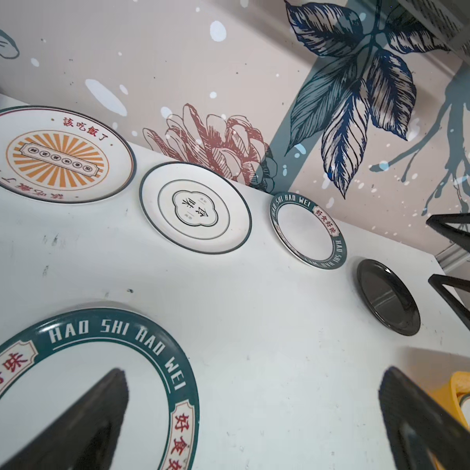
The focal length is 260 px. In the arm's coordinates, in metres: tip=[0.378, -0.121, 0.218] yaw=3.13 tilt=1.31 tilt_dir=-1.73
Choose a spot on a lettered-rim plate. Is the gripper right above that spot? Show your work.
Lettered-rim plate: at (105, 329)
Where the gripper would land: (134, 464)
Gap right in the picture ~ -0.058 m
Gap up in the picture ~ 0.092 m
Picture right, in the arm's axes = (cos(yaw), sin(yaw)) = (cos(3.13), sin(3.13)) = (-1.000, 0.012)
Picture up, in the arm's axes = (-sin(yaw), cos(yaw)) = (-0.012, -1.000)
Move = gap right * picture right + gap up * picture up = -0.058 * (-1.000, 0.012) + 0.092 * (-0.012, -1.000) = (0.057, -0.093) m
Goal = tip + move = (0.378, -0.121) + (0.057, -0.093) = (0.435, -0.214) m
Length of the move = sqrt(0.057**2 + (-0.093)**2) = 0.109 m
Lined up (within 0.02 m)? 0.109 >= 0.02, so no
